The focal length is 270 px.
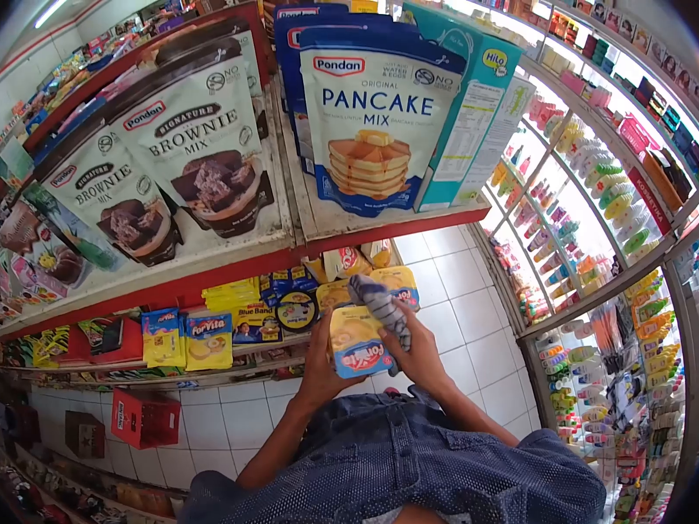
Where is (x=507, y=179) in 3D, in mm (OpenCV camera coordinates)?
(929, -480, 1316)

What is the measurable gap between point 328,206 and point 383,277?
37.1 centimetres

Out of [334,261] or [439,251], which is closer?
[334,261]

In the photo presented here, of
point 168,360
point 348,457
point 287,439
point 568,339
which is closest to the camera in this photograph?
point 348,457

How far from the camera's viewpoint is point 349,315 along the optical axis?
0.420 meters

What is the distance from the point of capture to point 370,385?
1.341 meters

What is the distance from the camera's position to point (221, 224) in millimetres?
248

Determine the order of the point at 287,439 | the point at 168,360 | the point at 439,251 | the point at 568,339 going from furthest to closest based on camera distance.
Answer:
1. the point at 439,251
2. the point at 568,339
3. the point at 168,360
4. the point at 287,439

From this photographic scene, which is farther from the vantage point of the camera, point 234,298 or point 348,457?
point 234,298

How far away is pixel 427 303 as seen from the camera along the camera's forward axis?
1588 millimetres

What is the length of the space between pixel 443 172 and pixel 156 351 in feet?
2.411

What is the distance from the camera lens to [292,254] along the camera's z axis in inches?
11.35

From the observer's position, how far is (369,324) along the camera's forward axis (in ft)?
1.412

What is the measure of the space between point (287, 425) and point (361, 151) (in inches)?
16.18

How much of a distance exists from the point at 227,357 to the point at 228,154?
529mm

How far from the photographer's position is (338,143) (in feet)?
0.704

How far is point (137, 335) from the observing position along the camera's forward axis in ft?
1.754

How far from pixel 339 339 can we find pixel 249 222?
22.5 centimetres

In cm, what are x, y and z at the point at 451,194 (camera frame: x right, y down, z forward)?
(11.0, -7.2, 26.6)

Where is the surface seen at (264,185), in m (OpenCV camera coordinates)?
(-0.088, -0.080, 0.262)

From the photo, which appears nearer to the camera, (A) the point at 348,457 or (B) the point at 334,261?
(A) the point at 348,457

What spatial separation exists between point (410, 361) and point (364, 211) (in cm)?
25.4

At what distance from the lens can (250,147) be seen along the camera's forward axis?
0.705ft
